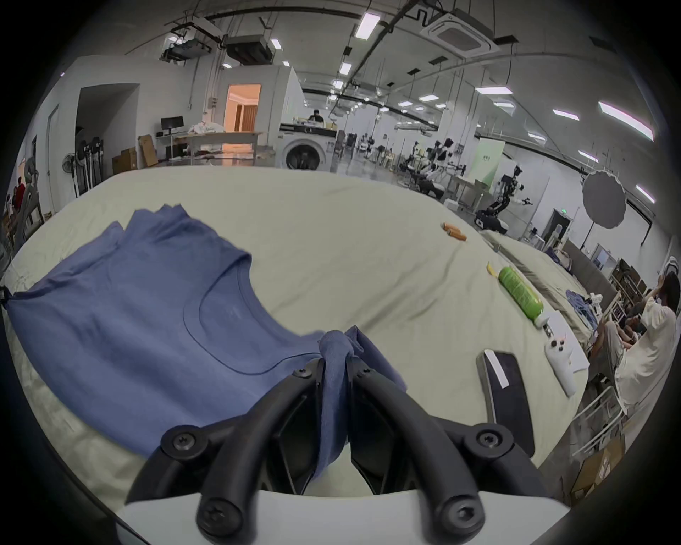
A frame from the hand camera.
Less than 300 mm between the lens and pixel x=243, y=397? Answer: Yes.
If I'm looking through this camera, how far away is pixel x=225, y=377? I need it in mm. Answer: 155 mm.
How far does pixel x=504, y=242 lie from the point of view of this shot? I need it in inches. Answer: 49 in.
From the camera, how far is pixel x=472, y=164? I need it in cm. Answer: 425 cm.
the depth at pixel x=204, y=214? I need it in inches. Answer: 15 in.
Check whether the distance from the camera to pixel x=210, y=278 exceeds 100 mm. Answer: Yes.
